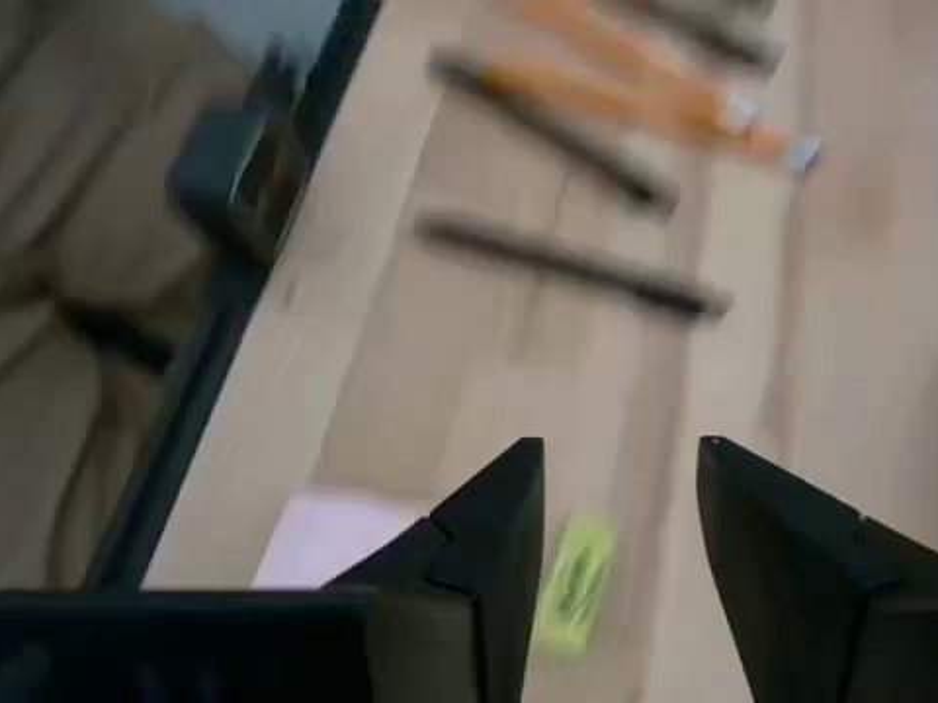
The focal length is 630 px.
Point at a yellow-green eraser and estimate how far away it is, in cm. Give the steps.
Location: (569, 596)
Edge pixels: (554, 649), (594, 518)
Size in the image = sqrt((594 - 554)**2 + (649 - 518)**2) = 137 px
Actual size ~ 5.0 cm
Distance from the camera = focal length * actual size / size in the image = 630 * 5.0 / 137 = 23.0 cm
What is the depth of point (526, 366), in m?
0.265
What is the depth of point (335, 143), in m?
0.287
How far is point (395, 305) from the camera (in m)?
0.266
